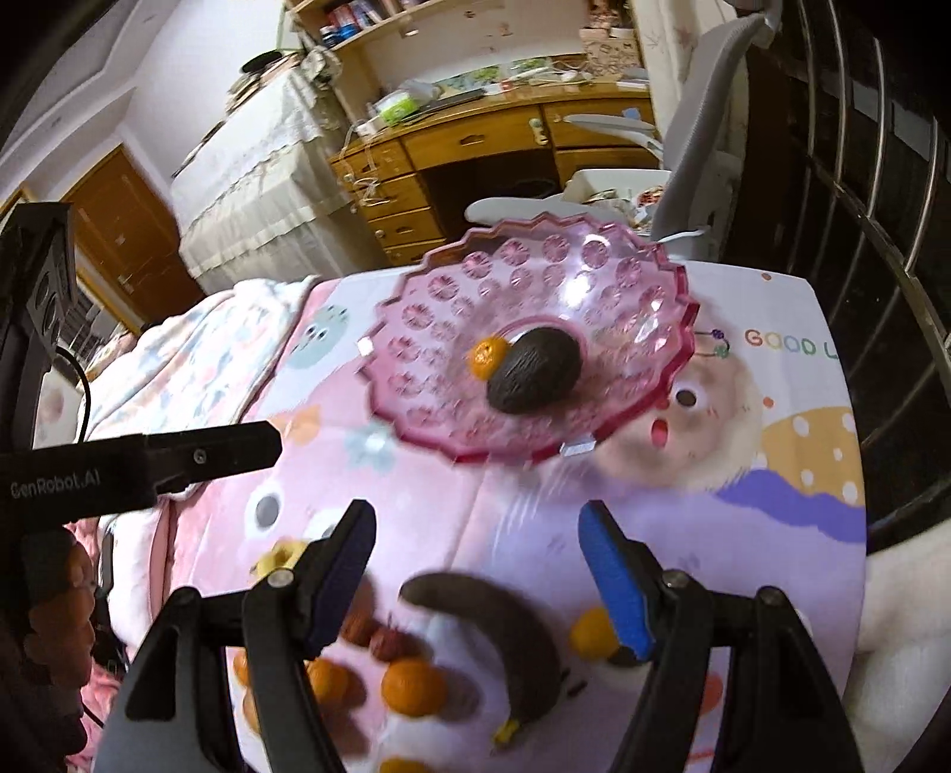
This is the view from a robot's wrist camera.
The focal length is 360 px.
The small orange is at a depth of 29.0 centimetres.
The real width of the dark avocado is roughly 5.5 centimetres.
Going straight from the small orange at pixel [487, 357] to the dark avocado at pixel [533, 369] covers 5.2 centimetres.
The pink plastic fruit plate lies at roughly 31.7 centimetres from the camera.
Ranking the dark avocado and the dark banana by depth, the farther comes out as the dark avocado.
